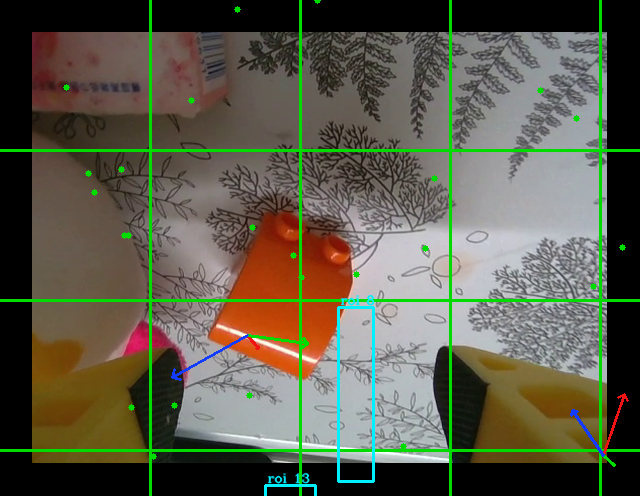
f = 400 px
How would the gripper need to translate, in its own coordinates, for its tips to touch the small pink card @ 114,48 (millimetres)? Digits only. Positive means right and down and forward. -39, -69, +17
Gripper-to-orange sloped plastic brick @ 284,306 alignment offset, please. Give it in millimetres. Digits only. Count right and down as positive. -6, -3
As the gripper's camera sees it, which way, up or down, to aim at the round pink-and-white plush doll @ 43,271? up
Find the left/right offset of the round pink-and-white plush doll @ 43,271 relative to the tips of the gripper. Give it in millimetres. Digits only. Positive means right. -55
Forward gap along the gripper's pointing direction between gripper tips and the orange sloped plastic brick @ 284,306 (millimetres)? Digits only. 19
